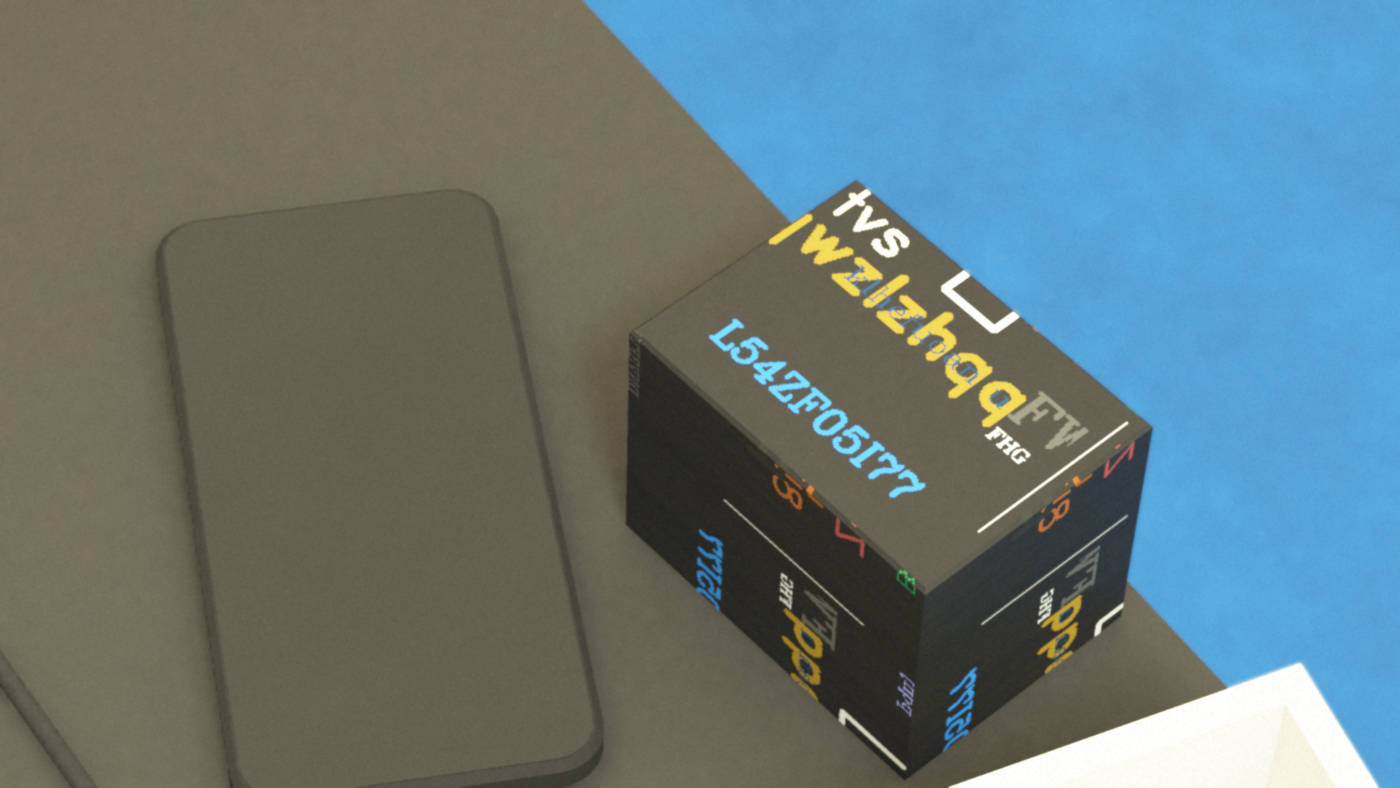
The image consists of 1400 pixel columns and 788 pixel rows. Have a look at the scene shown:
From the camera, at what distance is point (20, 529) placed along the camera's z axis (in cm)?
84.4

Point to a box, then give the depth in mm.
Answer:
(882, 475), 781 mm

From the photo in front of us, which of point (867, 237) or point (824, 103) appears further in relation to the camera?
point (824, 103)

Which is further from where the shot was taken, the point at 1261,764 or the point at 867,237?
the point at 867,237

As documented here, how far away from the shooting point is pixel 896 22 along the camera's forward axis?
6.498ft

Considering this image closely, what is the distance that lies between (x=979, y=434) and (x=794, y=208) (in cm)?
112.6

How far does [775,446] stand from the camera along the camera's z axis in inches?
30.90

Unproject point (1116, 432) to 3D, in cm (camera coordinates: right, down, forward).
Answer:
(7.5, 0.7, 78.9)

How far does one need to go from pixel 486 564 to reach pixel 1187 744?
0.159 meters

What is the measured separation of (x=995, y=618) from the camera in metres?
0.794

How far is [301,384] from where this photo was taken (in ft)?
2.812

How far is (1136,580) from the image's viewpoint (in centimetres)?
179.1

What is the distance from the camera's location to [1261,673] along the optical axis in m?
1.763

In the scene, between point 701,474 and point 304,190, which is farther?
point 304,190

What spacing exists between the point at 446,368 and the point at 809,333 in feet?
0.300

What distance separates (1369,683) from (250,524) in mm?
995

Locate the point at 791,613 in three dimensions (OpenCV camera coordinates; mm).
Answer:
(17, 40, 811)

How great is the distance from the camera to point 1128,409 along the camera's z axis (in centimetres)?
79.2
